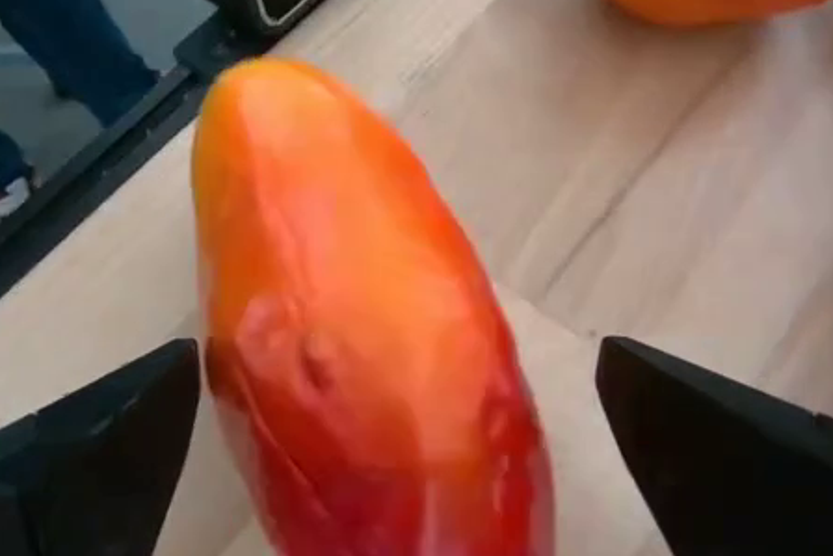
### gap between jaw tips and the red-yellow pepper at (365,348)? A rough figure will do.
That's about 2 centimeters.

